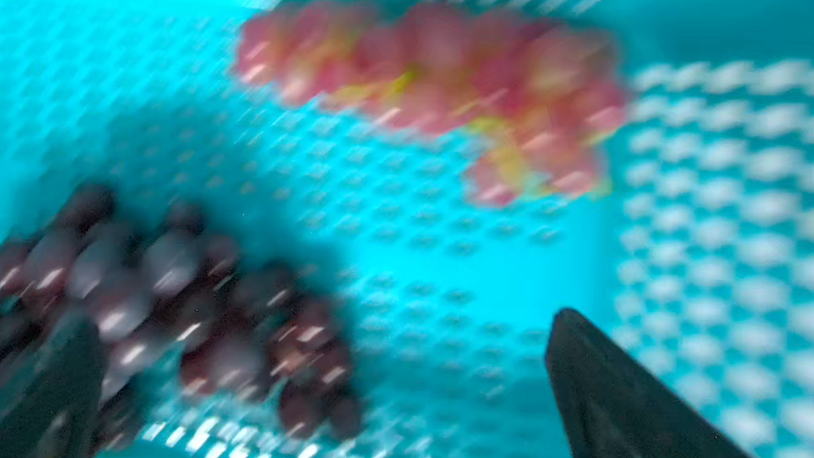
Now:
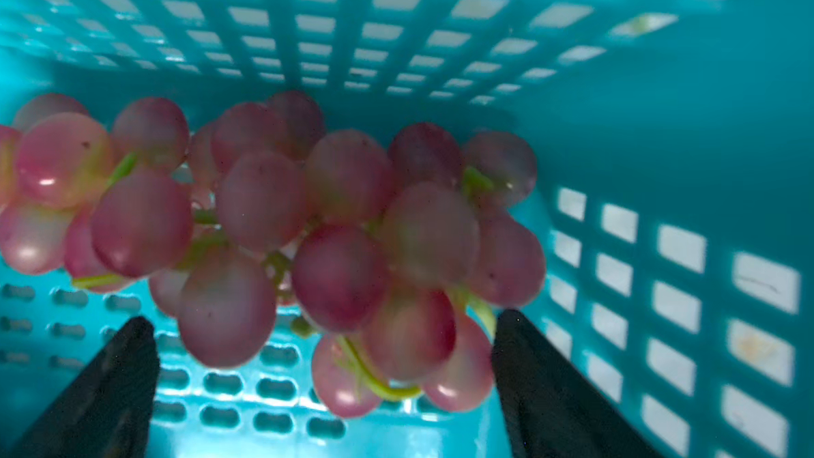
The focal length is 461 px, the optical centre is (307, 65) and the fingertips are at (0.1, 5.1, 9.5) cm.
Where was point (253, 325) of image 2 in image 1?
[437, 121]
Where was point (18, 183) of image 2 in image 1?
[288, 46]
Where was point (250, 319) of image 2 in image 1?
[436, 117]
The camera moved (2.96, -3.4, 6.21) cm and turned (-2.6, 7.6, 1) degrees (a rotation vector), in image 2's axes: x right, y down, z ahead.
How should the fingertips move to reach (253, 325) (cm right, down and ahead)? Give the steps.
In image 1: (437, 121)
Lens distortion: small
Without the rotation = (437, 121) rotated by (2.6, -7.6, -1) degrees = (373, 97)
Parallax in y = 97 - 325 = -228 px
Pixels from centre = 97 - 65 = 32 px
Depth = (focal length * move down - pixels from centre * move ahead) / parallax = (461 * (-3.4) - 32 * 6.21) / (-228) = (-1567.4 - 198.72) / (-228) = -1766.12 / (-228) = 7.7 cm
Right of the camera ~ -0.9 cm
Down from the camera ~ 4.1 cm
Offset = (right, down, depth) - fingertips = (-0.9, 4.1, 7.7) - (0.1, 5.1, 9.5) = (-1.0, -1.0, -1.8) cm
Would the fingertips close on that exact spot? maybe
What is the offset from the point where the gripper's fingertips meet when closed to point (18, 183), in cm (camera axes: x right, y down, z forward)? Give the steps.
In image 1: (288, 46)
Lens distortion: small
Without the rotation = (288, 46) rotated by (2.6, -7.6, -1) degrees = (225, 25)
Parallax in x = 225 - 18 = 207 px
Pixels from centre = 225 - 307 = -82 px
Depth = (focal length * move right - pixels from centre * move ahead) / parallax = (461 * 2.96 - (-82) * 6.21) / 207 = (1364.56 - (-509.22)) / 207 = 1873.78 / 207 = 9.1 cm
Right of the camera ~ -5.7 cm
Down from the camera ~ 2.1 cm
Offset = (right, down, depth) - fingertips = (-5.7, 2.1, 9.1) - (0.1, 5.1, 9.5) = (-5.8, -3.0, -0.4) cm
Would the fingertips close on that exact spot? no
